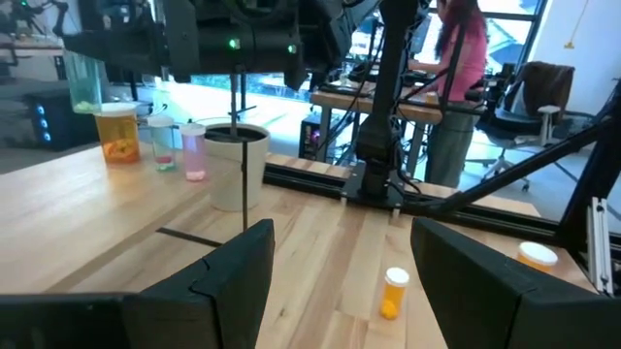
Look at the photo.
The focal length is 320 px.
is the plant pot near (x=225, y=149) more right than the gripper fingers no
Compared with the jaws, is the small bottle near (x=398, y=276) on the left or the right? right
Where's the white cap near (x=534, y=251) relative to the claw, left or right? right
How far is the white cap near (x=534, y=251) in front of your fingers, counting only the direction they point? I need it in cm. 27.5 cm
How far does the hand have to reach forward to get level with the small bottle near (x=398, y=276)? I need it in cm. 21.0 cm
